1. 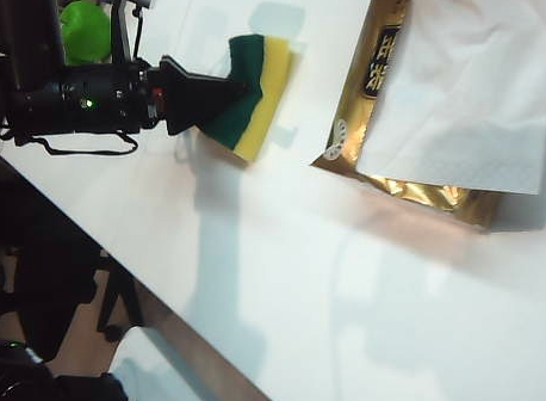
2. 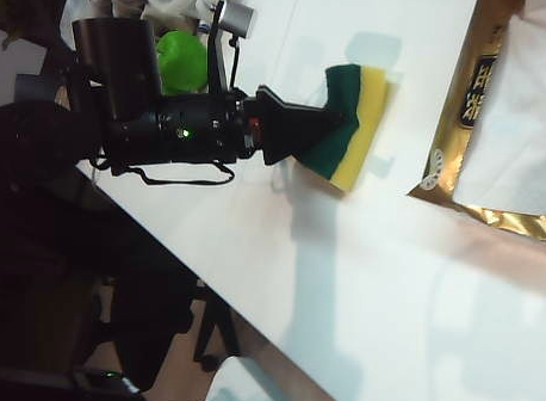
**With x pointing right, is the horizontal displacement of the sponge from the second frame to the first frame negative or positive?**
negative

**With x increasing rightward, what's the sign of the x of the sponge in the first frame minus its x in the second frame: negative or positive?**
negative

